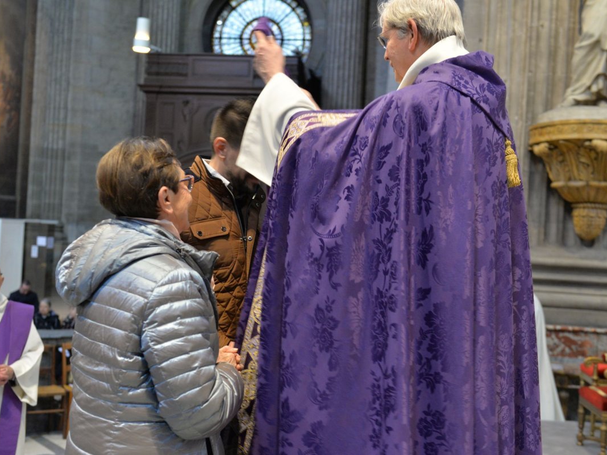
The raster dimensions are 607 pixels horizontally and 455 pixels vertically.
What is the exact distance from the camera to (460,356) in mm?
1666

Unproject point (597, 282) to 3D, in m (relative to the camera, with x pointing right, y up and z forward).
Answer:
(2.15, -0.40, 5.26)

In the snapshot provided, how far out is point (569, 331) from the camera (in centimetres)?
522

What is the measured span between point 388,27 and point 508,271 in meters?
0.71

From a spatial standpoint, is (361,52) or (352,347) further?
(361,52)

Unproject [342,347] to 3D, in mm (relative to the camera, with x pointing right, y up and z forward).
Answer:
(95, -294, 1762)

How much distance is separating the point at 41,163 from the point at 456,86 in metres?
14.8

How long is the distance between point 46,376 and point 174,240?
22.0 feet

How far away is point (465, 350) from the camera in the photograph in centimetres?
167

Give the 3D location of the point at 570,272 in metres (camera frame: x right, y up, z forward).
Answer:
(1.97, -0.33, 5.32)

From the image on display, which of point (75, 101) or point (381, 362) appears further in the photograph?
point (75, 101)

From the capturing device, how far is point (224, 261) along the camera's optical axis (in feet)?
7.42

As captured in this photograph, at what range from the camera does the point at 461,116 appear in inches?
68.9

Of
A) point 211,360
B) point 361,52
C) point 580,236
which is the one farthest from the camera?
point 361,52

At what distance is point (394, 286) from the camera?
1701mm

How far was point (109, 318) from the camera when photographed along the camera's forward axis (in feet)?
5.27

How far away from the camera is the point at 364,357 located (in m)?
1.75

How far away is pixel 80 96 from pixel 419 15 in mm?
14677

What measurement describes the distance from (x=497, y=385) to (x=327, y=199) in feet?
2.07

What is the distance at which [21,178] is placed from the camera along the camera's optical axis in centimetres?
1540

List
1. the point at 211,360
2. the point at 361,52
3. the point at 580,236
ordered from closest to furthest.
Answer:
the point at 211,360
the point at 580,236
the point at 361,52

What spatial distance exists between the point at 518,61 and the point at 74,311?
747 centimetres

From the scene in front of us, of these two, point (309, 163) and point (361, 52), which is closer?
point (309, 163)
